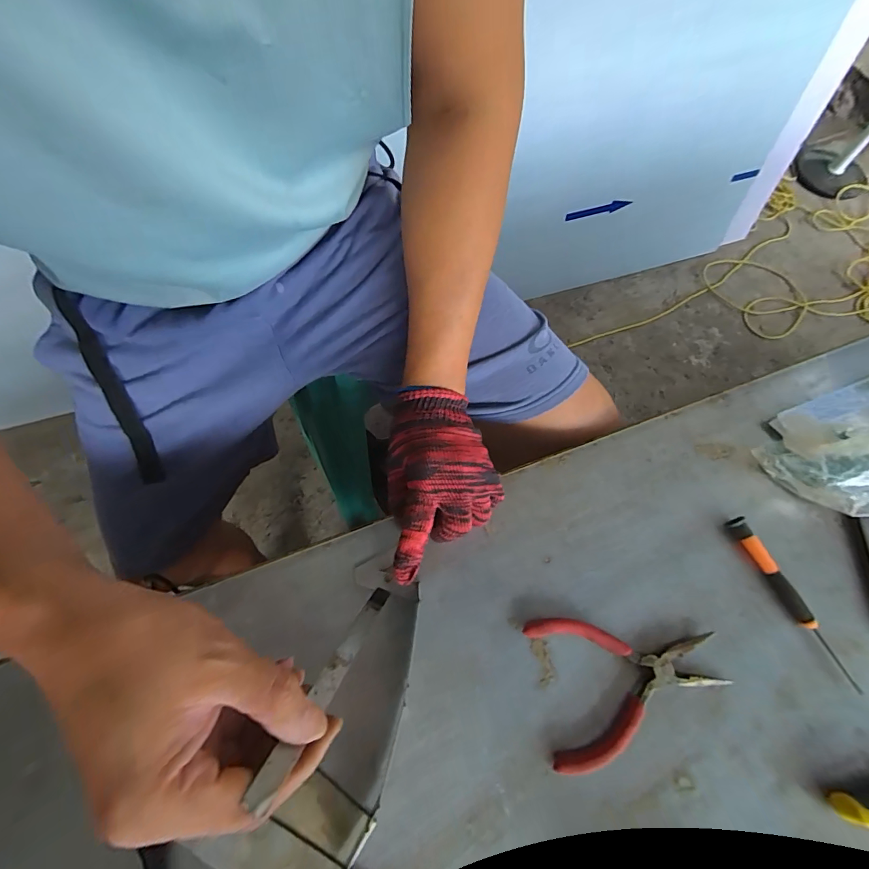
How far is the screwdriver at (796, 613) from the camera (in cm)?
35.3
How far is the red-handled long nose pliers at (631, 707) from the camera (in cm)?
32.5
